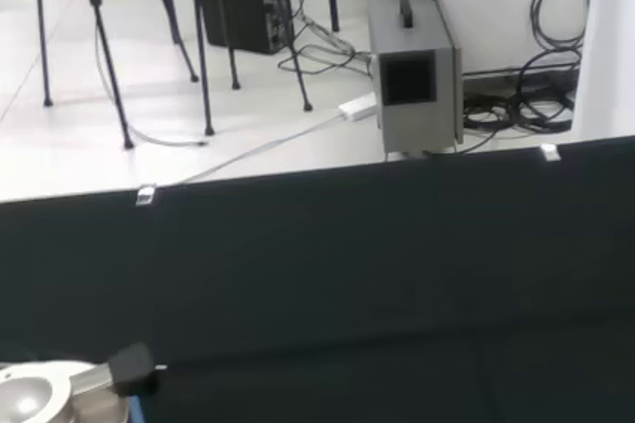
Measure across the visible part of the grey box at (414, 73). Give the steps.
Real size: about 23.0 cm
Edge pixels: (373, 77), (460, 70)
Apparent size = sqrt((460 - 373)^2 + (77 - 70)^2) = 87 px
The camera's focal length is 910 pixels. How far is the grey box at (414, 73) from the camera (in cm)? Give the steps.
Depth = focal length * real size / apparent size = 910 * 23.0 / 87 = 240.6 cm
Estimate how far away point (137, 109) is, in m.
2.98
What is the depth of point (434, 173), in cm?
111.2
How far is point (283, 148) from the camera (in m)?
2.72
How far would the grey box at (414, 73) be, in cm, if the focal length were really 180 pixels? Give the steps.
Depth = focal length * real size / apparent size = 180 * 23.0 / 87 = 47.6 cm
